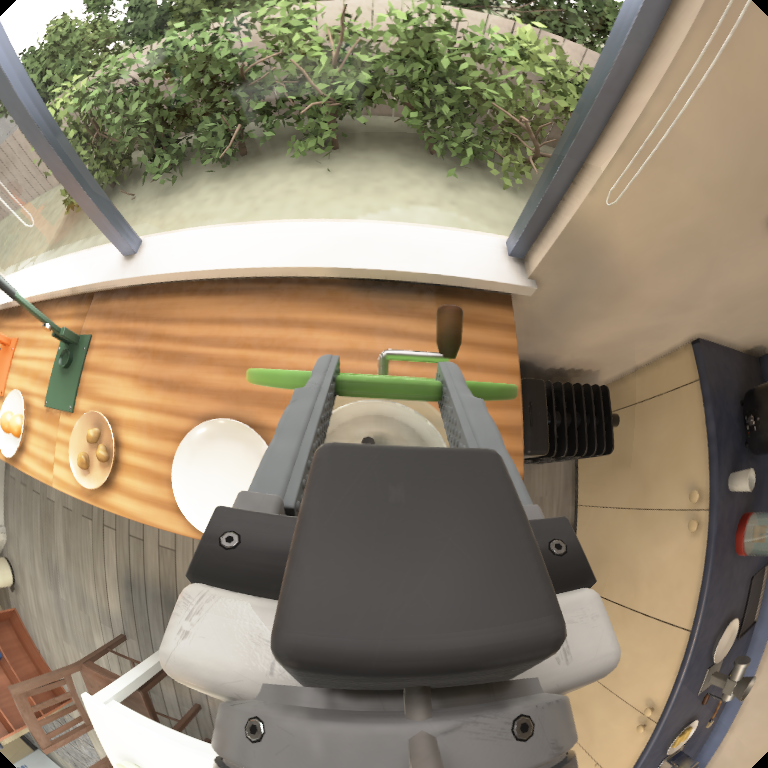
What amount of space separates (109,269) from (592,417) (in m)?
1.427

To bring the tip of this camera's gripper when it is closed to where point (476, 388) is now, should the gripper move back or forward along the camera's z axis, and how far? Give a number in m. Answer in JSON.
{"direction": "forward", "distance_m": 0.019}

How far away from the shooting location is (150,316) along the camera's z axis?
1.902 feet

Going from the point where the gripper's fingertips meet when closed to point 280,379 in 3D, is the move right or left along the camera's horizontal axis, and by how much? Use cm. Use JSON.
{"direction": "left", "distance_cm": 6.6}

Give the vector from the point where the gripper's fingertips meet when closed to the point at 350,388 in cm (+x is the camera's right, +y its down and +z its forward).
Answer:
(-1.7, 0.8, -2.5)

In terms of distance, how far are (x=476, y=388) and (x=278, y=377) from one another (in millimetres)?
121

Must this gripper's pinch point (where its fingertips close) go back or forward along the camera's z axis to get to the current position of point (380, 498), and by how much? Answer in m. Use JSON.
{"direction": "back", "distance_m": 0.128}

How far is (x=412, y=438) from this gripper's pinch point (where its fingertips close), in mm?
354

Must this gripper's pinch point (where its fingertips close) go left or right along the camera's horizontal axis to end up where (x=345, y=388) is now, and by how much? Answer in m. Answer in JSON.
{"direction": "left", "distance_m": 0.019}

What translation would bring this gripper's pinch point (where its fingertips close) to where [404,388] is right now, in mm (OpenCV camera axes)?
(7, 8, -25)

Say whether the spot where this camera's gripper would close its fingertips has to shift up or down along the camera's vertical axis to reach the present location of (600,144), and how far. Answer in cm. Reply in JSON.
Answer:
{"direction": "up", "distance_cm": 32.5}

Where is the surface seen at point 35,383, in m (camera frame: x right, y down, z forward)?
(-0.981, -0.001, 0.516)

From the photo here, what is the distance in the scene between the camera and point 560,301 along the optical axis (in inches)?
24.74

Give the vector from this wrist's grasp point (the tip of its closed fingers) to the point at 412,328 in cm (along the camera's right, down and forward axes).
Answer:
(5.1, -9.8, 42.4)

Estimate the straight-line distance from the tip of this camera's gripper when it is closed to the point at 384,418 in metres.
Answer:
0.345

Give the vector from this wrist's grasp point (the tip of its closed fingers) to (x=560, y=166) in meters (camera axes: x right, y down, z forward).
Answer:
(0.261, -0.319, 0.182)

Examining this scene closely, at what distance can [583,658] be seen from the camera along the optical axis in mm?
32

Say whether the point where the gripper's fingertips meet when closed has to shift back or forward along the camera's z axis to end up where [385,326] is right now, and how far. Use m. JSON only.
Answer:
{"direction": "forward", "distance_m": 0.422}

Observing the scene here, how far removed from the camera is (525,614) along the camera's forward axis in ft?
0.082

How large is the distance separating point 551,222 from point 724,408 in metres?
0.852
